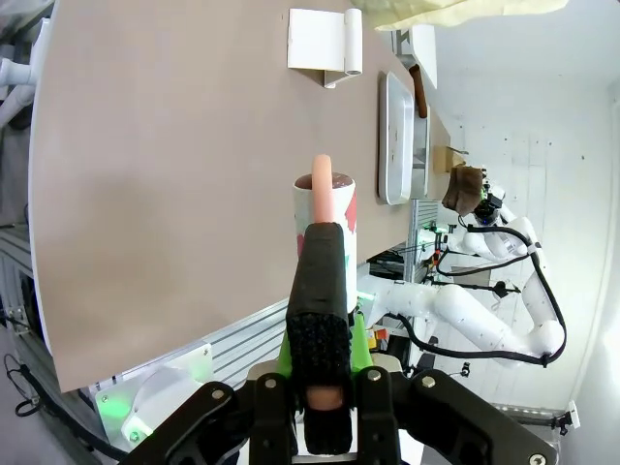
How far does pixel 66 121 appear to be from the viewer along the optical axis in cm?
21.1

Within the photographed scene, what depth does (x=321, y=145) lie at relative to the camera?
1.939 ft

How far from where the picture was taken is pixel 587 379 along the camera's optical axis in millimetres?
3313

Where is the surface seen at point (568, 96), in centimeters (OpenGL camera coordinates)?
(284.4, 174.9, -295.7)

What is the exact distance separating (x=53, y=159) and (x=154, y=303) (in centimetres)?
16.9

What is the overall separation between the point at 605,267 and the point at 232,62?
14.632 ft

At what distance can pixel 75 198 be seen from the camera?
0.759ft

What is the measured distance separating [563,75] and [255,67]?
13.603ft

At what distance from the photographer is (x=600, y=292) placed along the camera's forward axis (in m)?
3.207

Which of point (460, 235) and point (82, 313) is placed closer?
point (82, 313)

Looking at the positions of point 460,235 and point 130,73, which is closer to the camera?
point 130,73

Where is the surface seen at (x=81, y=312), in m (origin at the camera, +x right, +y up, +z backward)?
(-0.198, -0.052, -0.246)

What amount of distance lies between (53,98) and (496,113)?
13.973 feet

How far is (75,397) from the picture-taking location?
0.414 m

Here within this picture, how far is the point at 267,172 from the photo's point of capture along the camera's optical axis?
1.520 ft

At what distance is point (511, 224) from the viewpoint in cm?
107.8

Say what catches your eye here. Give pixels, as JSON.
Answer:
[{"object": "white bottle", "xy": [344, 208]}]

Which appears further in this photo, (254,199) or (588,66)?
(588,66)
